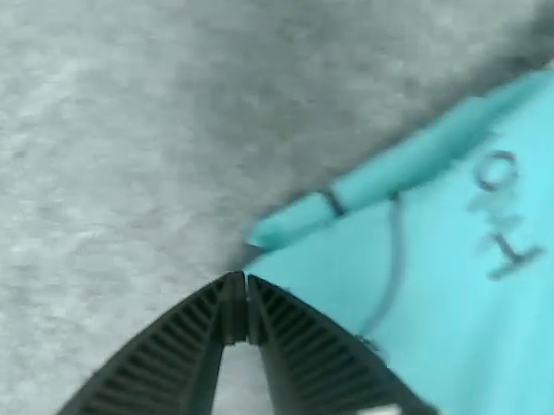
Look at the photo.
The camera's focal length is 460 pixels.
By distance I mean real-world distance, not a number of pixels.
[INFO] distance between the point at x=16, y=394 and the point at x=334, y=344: 15.8 cm
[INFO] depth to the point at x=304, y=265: 15.6 cm
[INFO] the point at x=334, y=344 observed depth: 9.9 cm
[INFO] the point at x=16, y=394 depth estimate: 18.9 cm
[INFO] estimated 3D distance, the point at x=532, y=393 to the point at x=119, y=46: 19.2 cm
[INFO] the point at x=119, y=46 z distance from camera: 17.0 cm
